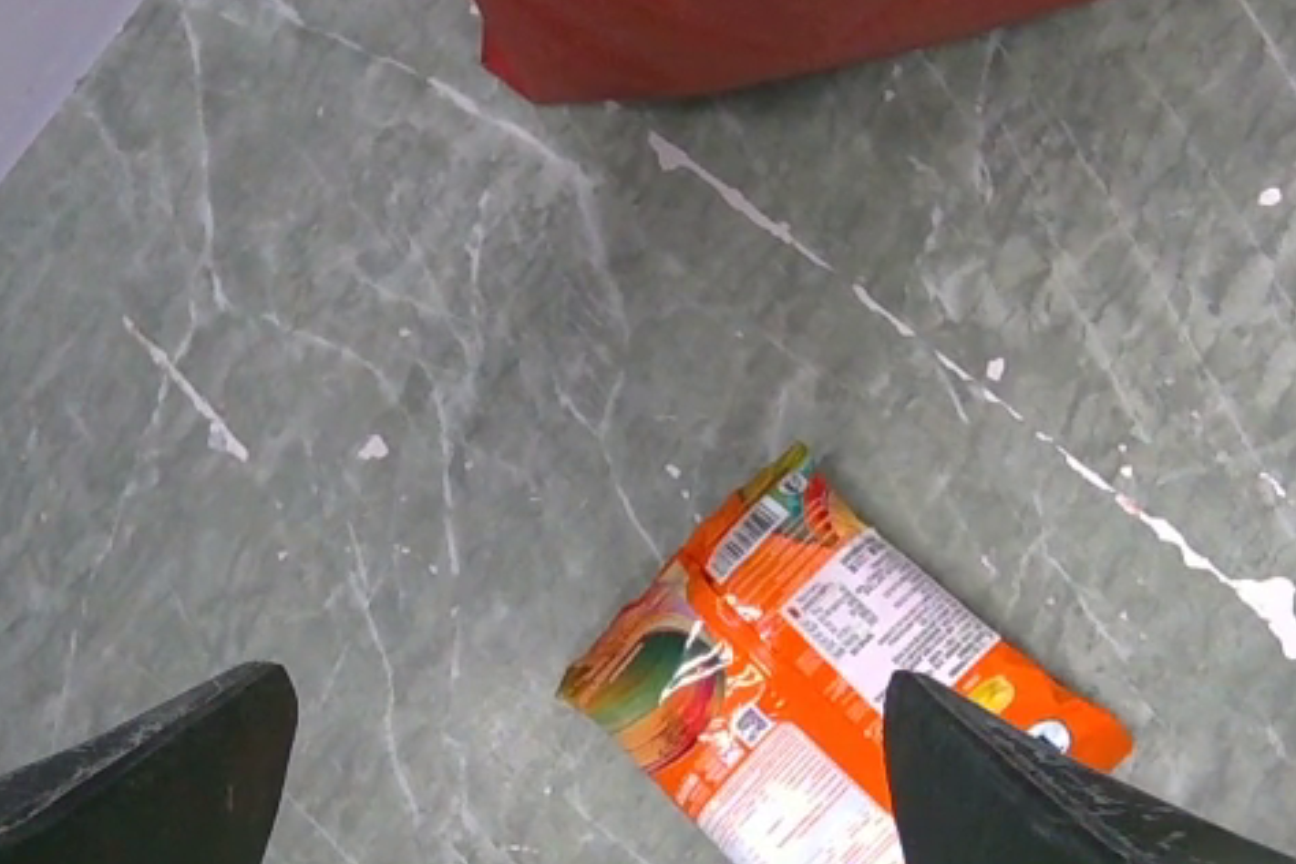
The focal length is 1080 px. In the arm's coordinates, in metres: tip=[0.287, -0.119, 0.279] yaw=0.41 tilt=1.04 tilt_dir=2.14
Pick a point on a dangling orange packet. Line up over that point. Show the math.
Dangling orange packet: at (742, 679)
Going straight down, the gripper lands at: (815, 715)
Error right in the picture ≈ -0.025 m
Error up in the picture ≈ 0.012 m
Picture right, in the arm's axes = (cos(yaw), sin(yaw)) = (cos(0.41), sin(0.41)) = (0.917, 0.399)
Picture up, in the arm's axes = (-sin(yaw), cos(yaw)) = (-0.399, 0.917)
Move = error right × picture right + error up × picture up = -0.025 × (0.917, 0.399) + 0.012 × (-0.399, 0.917) = (-0.028, 0.001) m
Target = tip + move = (0.287, -0.119) + (-0.028, 0.001) = (0.259, -0.118) m
Distance to move = √((-0.028)² + 0.001²) = 0.028 m
Already lined up (within 0.02 m)? 0.028 ≥ 0.02, so no
